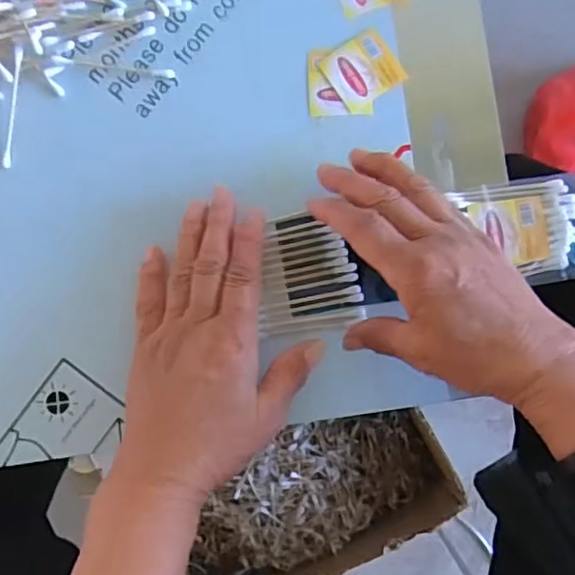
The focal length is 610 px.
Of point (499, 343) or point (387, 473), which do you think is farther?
point (387, 473)

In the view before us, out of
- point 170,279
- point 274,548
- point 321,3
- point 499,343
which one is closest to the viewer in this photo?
point 499,343

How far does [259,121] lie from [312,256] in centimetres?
9.2

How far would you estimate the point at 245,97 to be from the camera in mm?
390

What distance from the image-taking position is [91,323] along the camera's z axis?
1.317 feet

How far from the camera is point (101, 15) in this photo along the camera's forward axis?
0.391m

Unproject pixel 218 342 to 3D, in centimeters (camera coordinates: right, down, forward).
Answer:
(-3.6, 2.9, 32.4)

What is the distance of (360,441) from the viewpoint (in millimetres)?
757

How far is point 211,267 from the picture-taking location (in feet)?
1.138

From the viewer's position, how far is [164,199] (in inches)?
15.54

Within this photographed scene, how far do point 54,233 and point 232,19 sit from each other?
17.7 cm

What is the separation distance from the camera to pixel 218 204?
1.186 feet

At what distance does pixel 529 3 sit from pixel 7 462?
930mm

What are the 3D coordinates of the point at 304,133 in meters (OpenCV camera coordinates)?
(0.011, -0.097, 0.388)

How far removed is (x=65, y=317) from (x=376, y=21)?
0.900 ft

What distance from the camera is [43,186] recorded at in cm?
39.2

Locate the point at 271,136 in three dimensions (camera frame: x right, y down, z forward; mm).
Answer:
(-10, -95, 390)

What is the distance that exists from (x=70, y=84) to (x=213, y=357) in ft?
0.658

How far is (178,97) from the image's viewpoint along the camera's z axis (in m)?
0.390

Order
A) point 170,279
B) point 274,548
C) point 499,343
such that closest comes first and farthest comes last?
point 499,343 < point 170,279 < point 274,548

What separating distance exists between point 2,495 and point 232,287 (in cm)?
23.0

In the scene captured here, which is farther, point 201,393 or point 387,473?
point 387,473

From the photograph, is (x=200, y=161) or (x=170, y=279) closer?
(x=170, y=279)
